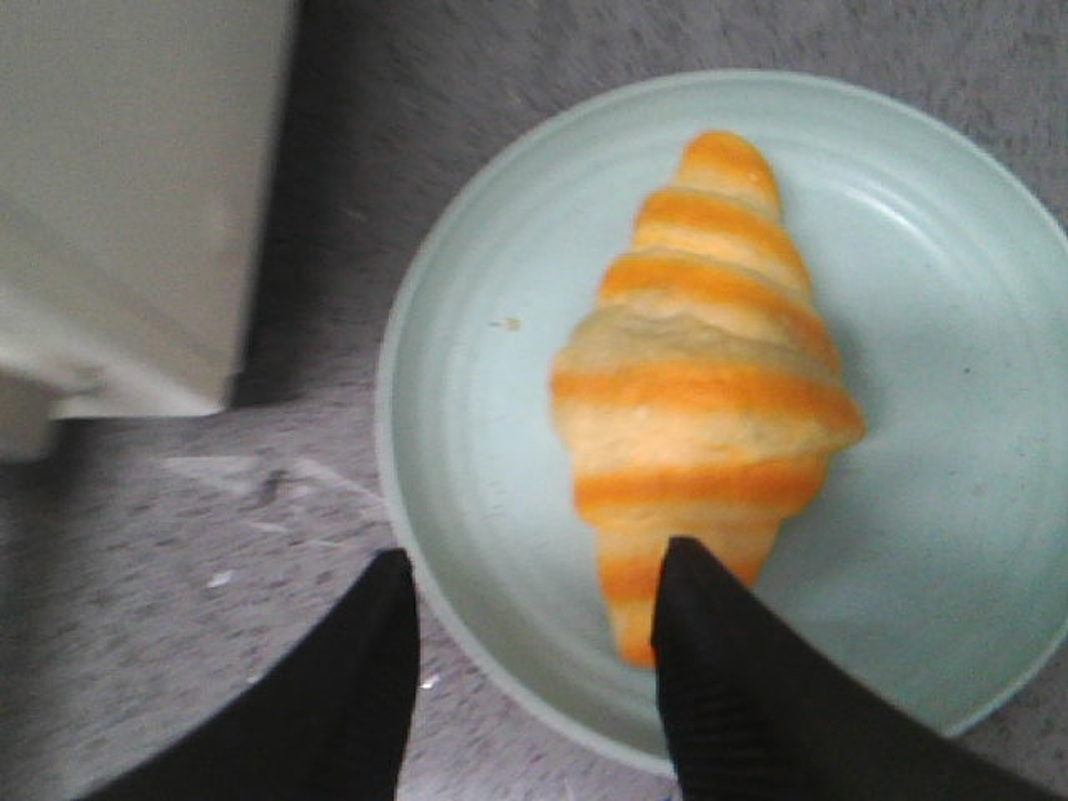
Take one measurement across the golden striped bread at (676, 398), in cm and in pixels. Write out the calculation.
Physical size ≈ 8.1 cm
Opposite edges: (561, 434), (837, 350)
Size in pixels = √((837 - 561)² + (434 - 350)²) = 288 px
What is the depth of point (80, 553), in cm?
25.7
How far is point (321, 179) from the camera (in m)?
0.292
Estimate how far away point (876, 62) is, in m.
0.286
